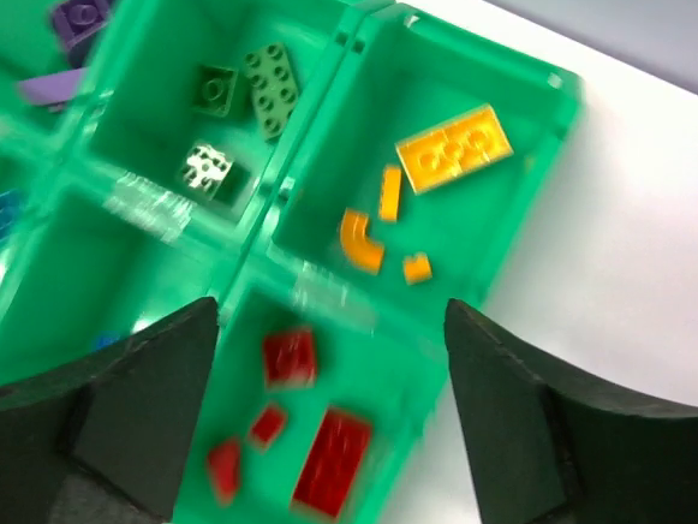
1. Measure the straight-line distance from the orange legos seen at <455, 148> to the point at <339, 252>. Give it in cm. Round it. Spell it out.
Ten centimetres
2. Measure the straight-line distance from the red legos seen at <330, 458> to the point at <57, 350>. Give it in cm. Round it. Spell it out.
Twenty centimetres
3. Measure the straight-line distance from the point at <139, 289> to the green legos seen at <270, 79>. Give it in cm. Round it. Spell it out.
Seventeen centimetres
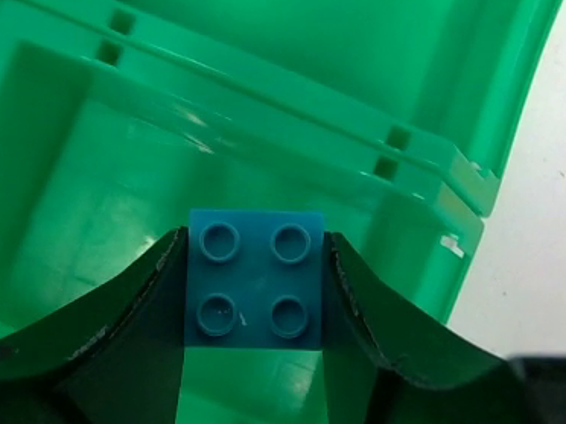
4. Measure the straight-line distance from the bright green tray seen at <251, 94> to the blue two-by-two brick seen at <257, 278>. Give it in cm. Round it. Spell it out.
Six centimetres
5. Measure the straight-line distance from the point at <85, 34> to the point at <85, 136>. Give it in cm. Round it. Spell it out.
Eight centimetres
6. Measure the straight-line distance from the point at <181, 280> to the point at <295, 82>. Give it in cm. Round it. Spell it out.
Eight centimetres
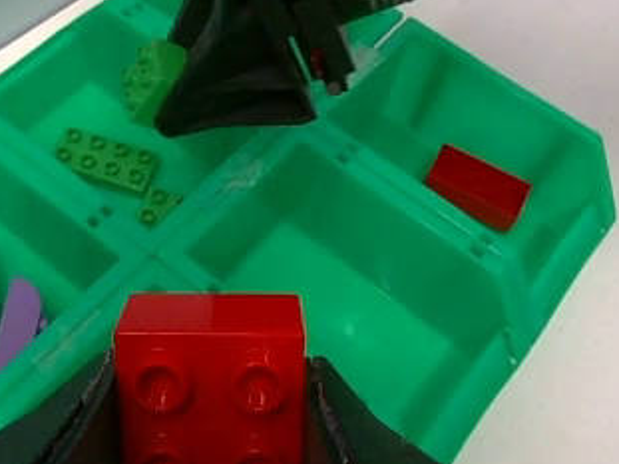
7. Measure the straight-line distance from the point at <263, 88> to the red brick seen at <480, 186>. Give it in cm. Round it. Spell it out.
Twenty-one centimetres
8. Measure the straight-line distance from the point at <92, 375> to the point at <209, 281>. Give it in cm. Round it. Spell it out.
Twenty-six centimetres
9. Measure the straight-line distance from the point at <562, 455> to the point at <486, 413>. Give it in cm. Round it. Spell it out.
Five centimetres
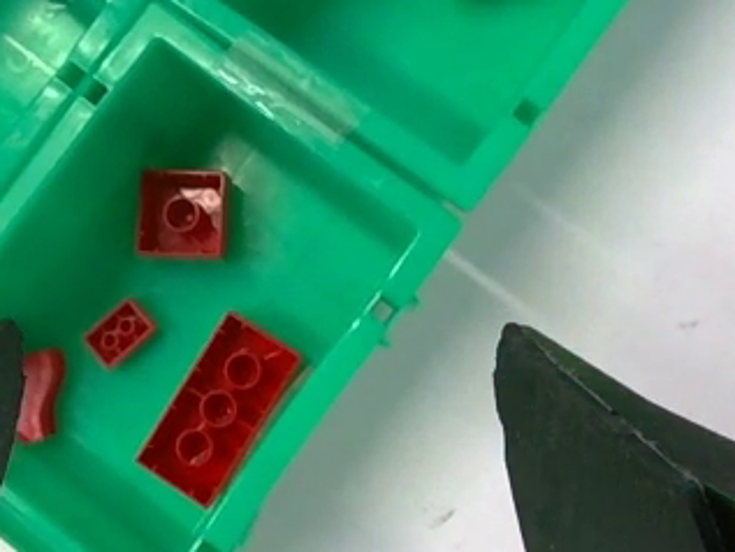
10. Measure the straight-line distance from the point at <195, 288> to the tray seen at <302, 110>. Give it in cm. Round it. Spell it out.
Ten centimetres
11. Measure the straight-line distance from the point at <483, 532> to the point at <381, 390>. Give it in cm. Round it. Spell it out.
Six centimetres
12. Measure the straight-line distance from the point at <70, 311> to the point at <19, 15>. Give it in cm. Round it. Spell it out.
Twelve centimetres
